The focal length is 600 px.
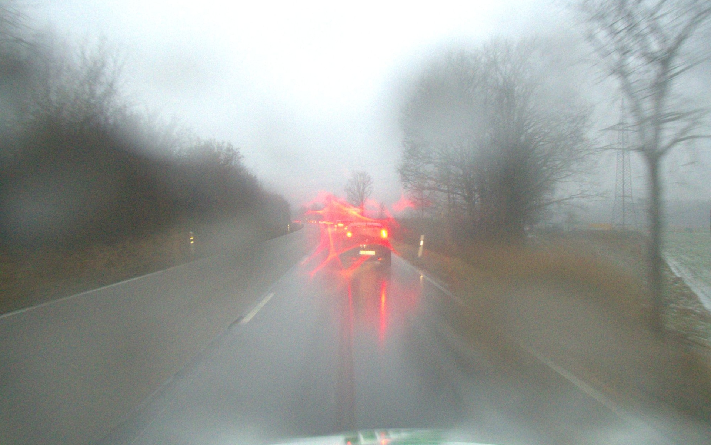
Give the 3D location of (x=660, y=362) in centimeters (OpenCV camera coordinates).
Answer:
(320, 147, 641)

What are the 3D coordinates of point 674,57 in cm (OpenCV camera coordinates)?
(591, -290, 1130)

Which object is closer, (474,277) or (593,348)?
(593,348)

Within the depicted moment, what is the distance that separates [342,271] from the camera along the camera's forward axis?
1890cm

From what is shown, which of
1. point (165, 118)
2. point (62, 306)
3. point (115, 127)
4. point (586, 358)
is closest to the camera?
point (586, 358)

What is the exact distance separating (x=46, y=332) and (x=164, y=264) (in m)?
11.4

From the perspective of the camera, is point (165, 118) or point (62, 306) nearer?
point (62, 306)

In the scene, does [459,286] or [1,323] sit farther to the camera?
[459,286]

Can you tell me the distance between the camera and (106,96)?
25.0 m

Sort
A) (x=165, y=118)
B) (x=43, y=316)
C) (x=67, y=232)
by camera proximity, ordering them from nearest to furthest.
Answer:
(x=43, y=316) < (x=67, y=232) < (x=165, y=118)

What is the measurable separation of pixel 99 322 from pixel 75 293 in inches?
142

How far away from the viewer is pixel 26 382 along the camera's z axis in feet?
18.9

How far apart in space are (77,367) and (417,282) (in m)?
19.3

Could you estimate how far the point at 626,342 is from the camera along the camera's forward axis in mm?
7290

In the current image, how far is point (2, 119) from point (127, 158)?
862cm

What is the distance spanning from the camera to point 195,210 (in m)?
40.2

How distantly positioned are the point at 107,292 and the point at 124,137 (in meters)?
18.6

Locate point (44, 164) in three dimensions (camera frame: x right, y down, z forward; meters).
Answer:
(-10.80, -1.75, 20.36)

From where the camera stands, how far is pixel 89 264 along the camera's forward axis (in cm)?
1925

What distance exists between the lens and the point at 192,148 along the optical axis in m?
38.8

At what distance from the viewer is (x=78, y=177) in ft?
80.7

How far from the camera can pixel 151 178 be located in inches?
1256

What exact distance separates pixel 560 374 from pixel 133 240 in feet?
76.7
